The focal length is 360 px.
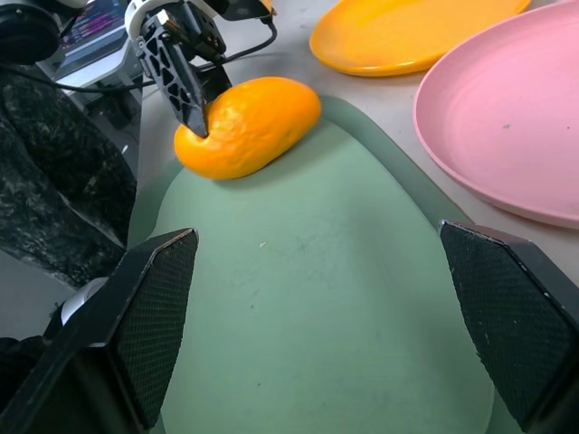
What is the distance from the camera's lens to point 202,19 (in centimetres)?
26.8

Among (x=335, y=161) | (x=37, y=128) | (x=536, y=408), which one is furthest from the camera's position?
(x=37, y=128)

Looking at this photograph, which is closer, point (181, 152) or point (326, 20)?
point (181, 152)

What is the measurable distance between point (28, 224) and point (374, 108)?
75.1 cm

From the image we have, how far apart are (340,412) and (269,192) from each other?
0.15m

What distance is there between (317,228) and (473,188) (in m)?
0.09

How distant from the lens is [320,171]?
0.25 meters

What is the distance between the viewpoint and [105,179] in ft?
3.15

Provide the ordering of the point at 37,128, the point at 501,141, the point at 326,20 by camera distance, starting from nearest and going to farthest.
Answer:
the point at 501,141 → the point at 326,20 → the point at 37,128

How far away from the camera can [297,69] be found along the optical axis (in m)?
0.36

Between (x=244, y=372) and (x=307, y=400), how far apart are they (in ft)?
0.12

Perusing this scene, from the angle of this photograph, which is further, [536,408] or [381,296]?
[381,296]

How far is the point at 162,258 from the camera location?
2.98 inches

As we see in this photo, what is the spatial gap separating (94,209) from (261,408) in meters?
0.95

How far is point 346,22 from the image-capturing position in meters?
0.38

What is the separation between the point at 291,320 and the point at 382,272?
5.3cm

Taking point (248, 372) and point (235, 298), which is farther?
point (235, 298)

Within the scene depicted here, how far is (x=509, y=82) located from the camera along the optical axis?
0.763 ft

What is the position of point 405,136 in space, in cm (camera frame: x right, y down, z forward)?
(8.1, -5.3, 24.2)

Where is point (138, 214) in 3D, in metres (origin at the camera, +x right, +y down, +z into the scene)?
(-0.120, -0.001, 0.293)

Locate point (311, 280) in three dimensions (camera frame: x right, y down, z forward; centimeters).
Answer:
(1.5, 3.6, 19.8)

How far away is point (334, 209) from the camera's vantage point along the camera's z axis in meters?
0.22

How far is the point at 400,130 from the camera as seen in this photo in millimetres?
248
